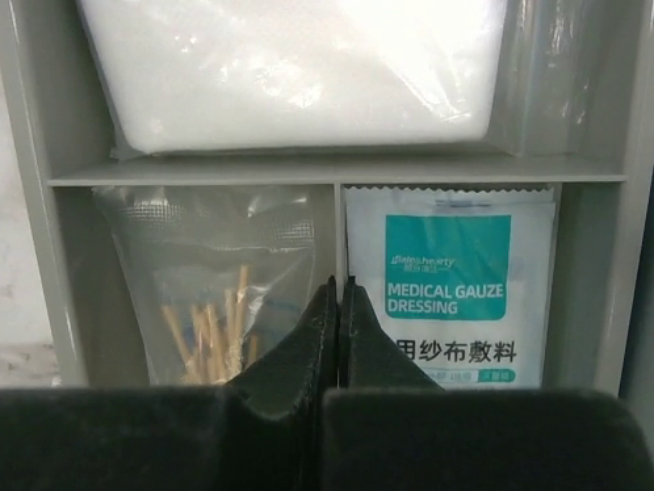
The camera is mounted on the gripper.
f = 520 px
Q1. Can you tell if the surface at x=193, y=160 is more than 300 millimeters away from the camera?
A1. No

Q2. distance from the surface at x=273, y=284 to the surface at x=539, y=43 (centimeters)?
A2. 10.1 centimeters

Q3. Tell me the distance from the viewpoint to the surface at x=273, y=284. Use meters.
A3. 0.151 meters

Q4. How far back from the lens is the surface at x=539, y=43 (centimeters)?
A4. 13.6 centimeters

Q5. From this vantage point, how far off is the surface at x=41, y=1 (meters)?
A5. 0.118 meters

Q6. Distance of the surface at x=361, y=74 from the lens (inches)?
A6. 4.5 inches

